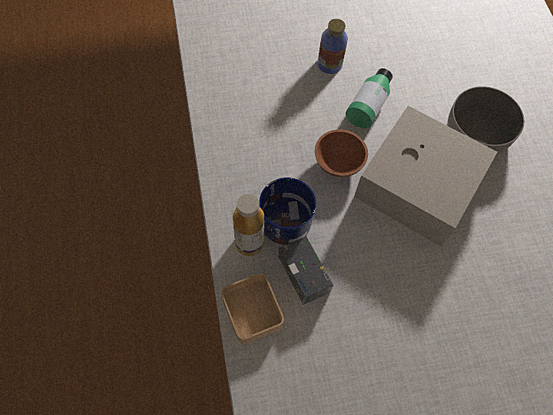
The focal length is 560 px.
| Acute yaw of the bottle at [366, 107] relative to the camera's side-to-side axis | 60 deg |
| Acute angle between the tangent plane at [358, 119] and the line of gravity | 0 deg |
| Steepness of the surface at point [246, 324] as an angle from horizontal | 0 deg |
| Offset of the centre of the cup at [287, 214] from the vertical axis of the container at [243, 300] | 15.9 cm |
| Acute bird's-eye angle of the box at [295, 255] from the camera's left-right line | 64 deg |
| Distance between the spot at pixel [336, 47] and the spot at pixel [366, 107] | 12.5 cm |
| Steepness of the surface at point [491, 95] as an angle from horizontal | 87 deg |
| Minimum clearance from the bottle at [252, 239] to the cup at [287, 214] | 0.4 cm |
